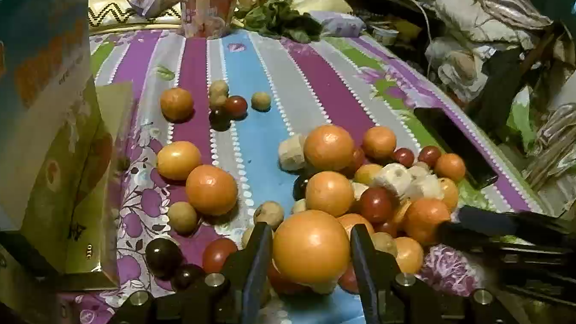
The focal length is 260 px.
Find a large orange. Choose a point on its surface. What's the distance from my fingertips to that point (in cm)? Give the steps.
Where the fingertips would meet: pixel (313, 233), depth ≈ 13.1 cm
Large orange: pixel (311, 247), depth ≈ 10.4 cm
Ahead = object depth − fingertip depth = 10.4 − 13.1 = -2.7 cm
Right of the fingertips ≈ -0.1 cm
Down from the fingertips ≈ -0.1 cm
Distance = √(ahead² + right² + down²) = √((-2.7)² + (-0.1)² + (-0.1)²) = 2.7 cm
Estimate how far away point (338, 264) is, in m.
0.106
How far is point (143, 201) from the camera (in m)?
0.175
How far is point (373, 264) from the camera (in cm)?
8.5
